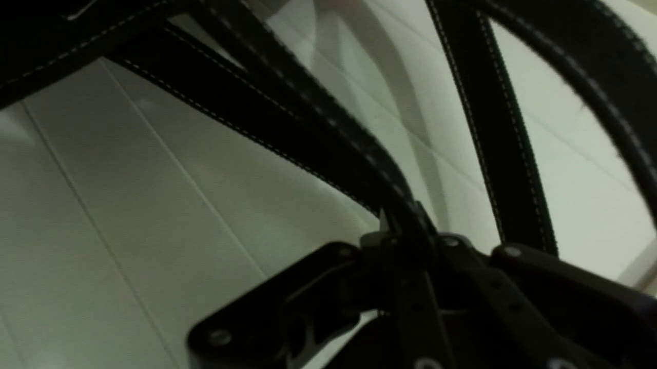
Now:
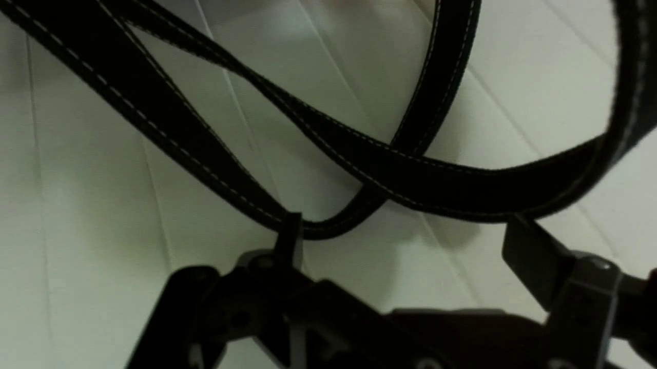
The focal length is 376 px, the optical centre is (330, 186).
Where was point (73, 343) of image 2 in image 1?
out of view
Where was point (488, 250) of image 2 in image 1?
hidden
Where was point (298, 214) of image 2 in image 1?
on the gripper
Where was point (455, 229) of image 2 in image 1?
hidden
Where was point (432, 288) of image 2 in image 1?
hidden
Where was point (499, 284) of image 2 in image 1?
hidden
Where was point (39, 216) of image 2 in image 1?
[12, 314]
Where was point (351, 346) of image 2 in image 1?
on the gripper
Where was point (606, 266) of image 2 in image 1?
on the gripper
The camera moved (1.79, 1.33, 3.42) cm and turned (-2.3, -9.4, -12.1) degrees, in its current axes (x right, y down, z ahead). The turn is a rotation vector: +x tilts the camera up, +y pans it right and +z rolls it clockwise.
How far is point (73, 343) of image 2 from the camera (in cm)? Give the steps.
Match in image 1: out of view, so can't triangulate
Depth ≈ 24.0 cm
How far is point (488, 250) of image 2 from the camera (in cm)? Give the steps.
Match in image 1: hidden, so can't triangulate
Depth ≈ 22.7 cm
